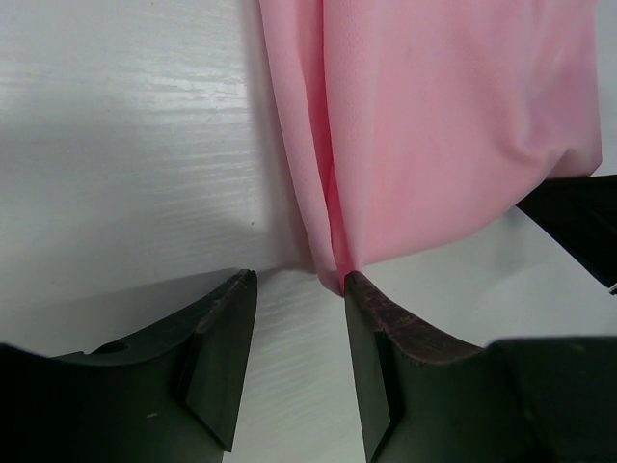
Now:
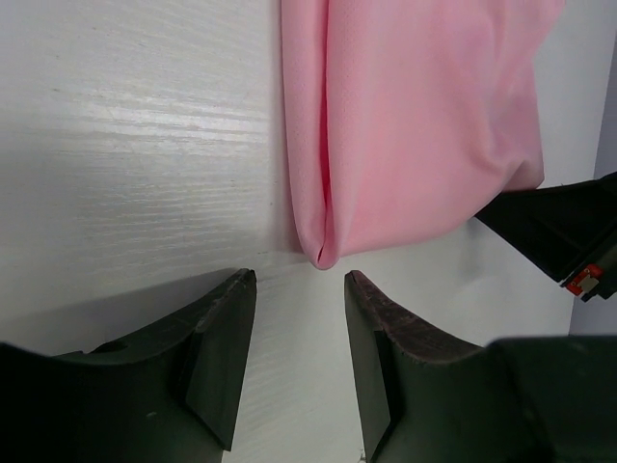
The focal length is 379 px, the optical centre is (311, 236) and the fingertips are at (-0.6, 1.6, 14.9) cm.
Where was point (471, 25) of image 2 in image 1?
out of view
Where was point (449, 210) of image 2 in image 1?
[475, 210]
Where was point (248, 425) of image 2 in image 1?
[260, 429]
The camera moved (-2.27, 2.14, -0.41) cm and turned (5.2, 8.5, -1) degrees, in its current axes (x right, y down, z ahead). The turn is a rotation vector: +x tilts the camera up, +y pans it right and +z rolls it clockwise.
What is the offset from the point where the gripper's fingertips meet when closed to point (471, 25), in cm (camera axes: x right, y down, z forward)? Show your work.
Match in image 1: out of view, so can't triangulate
Depth by eye: about 21.5 cm
Right of the camera: about 9.3 cm
Down from the camera: about -12.2 cm
Offset = (right, down, depth) - fingertips = (9.3, -12.2, 21.5) - (-0.6, 1.6, 14.9) = (9.9, -13.8, 6.6) cm
Is that point where the fingertips would close? no
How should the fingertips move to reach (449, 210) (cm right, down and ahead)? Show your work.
Match in image 1: (475, 210)
Lens distortion: small
With the camera's turn undone = (475, 210) rotated by (-5.2, -8.5, 1) degrees = (412, 247)
Parallax in x = 412 - 449 = -37 px
Pixels from centre = 412 - 311 = 101 px
Depth = (focal length * move right - pixels from centre * move ahead) / parallax = (379 * (-2.27) - 101 * (-0.41)) / (-37) = (-860.33 - (-41.41)) / (-37) = -818.92 / (-37) = 22.1 cm
Right of the camera = (x - centre x) * depth / focal length = (449 - 311) * 22.1 / 379 = 8.0 cm
Down from the camera = (y - centre y) * depth / focal length = (210 - 236) * 22.1 / 379 = -1.5 cm
Offset = (right, down, depth) - fingertips = (8.0, -1.5, 22.1) - (-0.6, 1.6, 14.9) = (8.6, -3.1, 7.2) cm
Is that point where the fingertips would close? no
